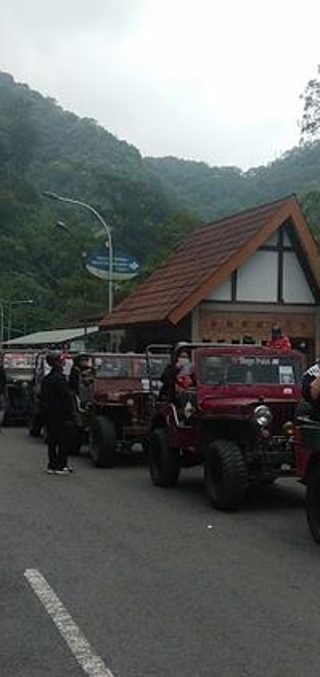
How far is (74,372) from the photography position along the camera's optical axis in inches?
648

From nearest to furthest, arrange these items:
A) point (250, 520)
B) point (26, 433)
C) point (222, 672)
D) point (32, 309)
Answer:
point (222, 672), point (250, 520), point (26, 433), point (32, 309)

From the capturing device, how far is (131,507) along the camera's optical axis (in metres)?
10.4

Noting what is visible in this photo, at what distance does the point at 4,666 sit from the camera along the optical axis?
502cm

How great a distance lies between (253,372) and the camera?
38.3 ft

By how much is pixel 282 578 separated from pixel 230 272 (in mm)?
19131

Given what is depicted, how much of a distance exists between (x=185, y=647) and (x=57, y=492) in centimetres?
631

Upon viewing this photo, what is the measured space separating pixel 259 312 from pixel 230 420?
16.8 m

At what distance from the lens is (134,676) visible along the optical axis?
4.83 m

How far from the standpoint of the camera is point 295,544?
8282 millimetres

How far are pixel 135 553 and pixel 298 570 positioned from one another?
1.38m

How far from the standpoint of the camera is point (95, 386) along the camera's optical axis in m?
15.0

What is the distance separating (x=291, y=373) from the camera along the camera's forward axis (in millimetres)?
11661

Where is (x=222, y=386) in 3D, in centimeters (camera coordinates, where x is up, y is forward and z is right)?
(-57, 1149, 74)

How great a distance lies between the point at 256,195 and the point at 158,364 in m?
65.7

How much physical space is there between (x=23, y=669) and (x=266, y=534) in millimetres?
4176

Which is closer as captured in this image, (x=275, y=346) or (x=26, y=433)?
(x=275, y=346)

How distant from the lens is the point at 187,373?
38.6ft

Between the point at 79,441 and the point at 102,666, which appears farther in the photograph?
the point at 79,441

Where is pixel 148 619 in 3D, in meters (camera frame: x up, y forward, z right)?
(-1.71, 5.84, -0.07)

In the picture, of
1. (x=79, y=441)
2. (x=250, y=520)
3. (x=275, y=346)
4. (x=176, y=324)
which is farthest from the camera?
(x=176, y=324)

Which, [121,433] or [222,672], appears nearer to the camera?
[222,672]

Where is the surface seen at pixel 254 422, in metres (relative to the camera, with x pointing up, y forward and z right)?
(-0.87, 10.06, 0.99)
